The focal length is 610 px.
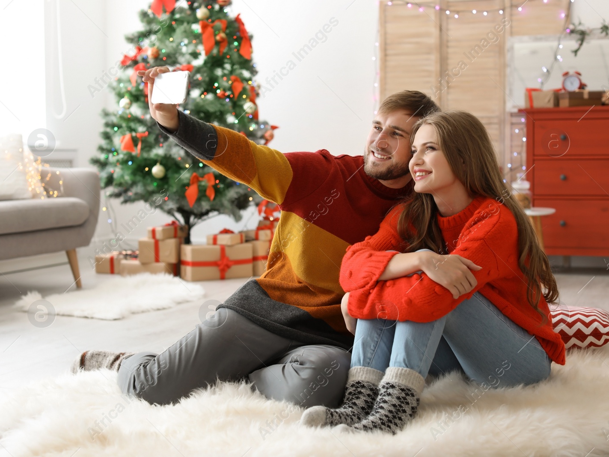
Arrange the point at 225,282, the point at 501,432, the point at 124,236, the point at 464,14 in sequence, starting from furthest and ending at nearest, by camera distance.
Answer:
the point at 124,236
the point at 464,14
the point at 225,282
the point at 501,432

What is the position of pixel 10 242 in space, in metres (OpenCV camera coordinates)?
(-1.36, 0.06, 2.80)

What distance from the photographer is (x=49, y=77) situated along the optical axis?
4.13 metres

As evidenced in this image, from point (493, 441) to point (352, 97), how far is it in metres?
3.43

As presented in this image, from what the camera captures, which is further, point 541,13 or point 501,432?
point 541,13

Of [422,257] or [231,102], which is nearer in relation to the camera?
[422,257]

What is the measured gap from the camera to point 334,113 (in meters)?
4.37

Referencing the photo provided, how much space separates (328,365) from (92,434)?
505 millimetres

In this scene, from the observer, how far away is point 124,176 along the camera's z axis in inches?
134

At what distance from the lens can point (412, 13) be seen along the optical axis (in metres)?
4.06

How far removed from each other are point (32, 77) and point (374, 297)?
3.52 meters

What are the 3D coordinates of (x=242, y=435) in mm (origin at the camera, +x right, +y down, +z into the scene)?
(-120, 401, 1181)

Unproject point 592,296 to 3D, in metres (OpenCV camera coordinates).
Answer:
(1.36, 0.32, 2.89)

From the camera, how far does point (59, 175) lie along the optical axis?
331 cm

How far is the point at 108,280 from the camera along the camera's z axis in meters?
3.34

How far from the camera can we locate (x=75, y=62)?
172 inches

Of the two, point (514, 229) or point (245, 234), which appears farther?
point (245, 234)

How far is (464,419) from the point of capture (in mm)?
1211

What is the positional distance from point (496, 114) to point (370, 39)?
1.01 metres

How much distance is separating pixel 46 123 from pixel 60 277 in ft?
3.88

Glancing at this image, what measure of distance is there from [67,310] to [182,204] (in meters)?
1.04

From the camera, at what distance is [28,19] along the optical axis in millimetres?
3923

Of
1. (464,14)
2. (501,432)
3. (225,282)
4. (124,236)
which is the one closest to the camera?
(501,432)
